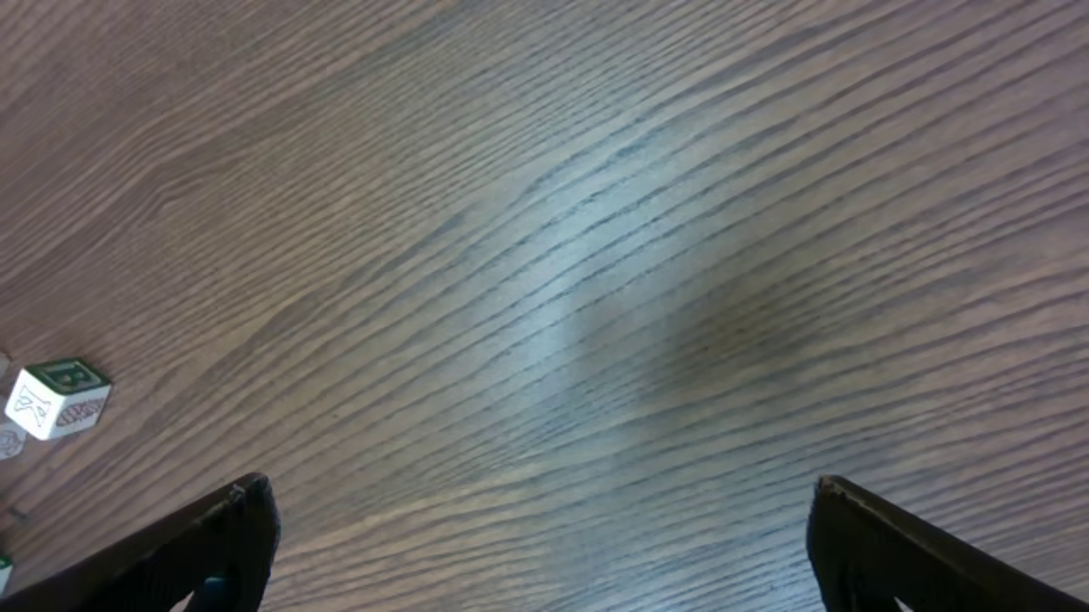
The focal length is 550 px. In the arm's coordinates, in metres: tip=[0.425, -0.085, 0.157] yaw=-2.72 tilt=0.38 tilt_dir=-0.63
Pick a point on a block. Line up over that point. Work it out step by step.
Block: at (62, 390)
Where the gripper would land: (609, 344)
Offset right in the picture: about -0.290 m
Offset up in the picture: about -0.034 m
Picture right, in the arm's axes = (cos(yaw), sin(yaw)) = (cos(-2.72), sin(-2.72)) = (-0.912, -0.409)
Picture up, in the arm's axes = (-sin(yaw), cos(yaw)) = (0.409, -0.912)
Move = offset right * picture right + offset up * picture up = -0.290 * (-0.912, -0.409) + (-0.034) * (0.409, -0.912) = (0.251, 0.150) m
Goal = tip + move = (0.425, -0.085) + (0.251, 0.150) = (0.676, 0.065) m
Length of the move = sqrt(0.251^2 + 0.150^2) = 0.292 m
Lined up before moving (within 0.02 m)? 0.292 >= 0.02, so no
